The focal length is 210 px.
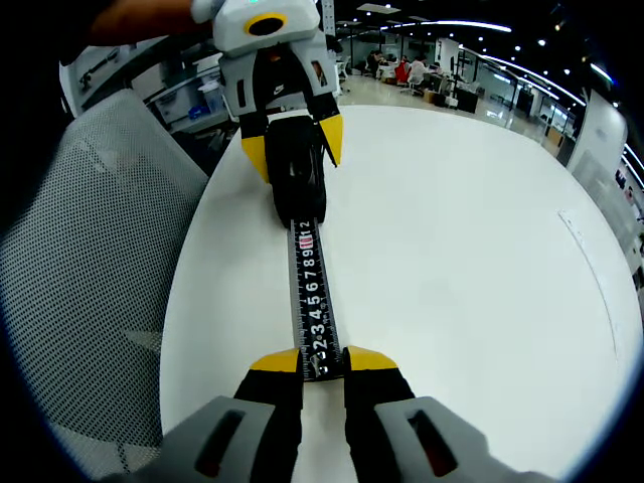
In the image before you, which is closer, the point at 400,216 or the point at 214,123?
the point at 400,216

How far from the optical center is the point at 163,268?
7.23 inches

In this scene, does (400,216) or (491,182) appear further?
(491,182)

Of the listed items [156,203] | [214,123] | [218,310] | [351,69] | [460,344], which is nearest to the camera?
[460,344]

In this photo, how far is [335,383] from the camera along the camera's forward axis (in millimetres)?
112

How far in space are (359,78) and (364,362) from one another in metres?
5.97

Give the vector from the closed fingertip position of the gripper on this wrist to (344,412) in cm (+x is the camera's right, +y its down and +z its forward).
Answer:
(0.8, 3.6, -2.5)

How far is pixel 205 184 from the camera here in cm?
27.4

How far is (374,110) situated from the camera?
429 mm

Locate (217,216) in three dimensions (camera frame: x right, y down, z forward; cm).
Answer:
(-11.8, -3.5, 21.1)

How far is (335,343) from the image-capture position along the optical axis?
0.12 m

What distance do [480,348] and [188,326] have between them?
0.22 meters

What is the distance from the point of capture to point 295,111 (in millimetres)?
448

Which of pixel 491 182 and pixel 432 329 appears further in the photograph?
pixel 491 182

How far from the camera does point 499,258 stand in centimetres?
15.9

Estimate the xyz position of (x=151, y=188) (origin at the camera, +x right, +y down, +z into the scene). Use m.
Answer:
(-0.205, -0.071, 0.182)

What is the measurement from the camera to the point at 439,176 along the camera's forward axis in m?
0.24

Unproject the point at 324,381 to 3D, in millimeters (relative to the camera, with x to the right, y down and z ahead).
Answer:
(0, 82, 113)

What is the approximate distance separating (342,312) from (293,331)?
36mm

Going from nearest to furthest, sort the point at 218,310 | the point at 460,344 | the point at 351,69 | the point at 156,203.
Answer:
the point at 460,344 < the point at 218,310 < the point at 156,203 < the point at 351,69

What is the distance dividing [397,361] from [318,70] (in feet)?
0.75

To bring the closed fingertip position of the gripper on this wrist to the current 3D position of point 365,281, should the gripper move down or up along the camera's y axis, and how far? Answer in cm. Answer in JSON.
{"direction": "up", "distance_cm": 3.7}

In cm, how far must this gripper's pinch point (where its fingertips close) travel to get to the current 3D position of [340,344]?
0.6

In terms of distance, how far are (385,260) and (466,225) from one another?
105 millimetres

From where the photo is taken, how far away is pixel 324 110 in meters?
0.15

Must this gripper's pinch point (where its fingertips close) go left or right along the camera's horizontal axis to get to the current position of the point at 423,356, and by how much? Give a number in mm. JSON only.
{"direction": "right", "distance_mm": 61}

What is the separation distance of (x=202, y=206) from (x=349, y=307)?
20.7cm
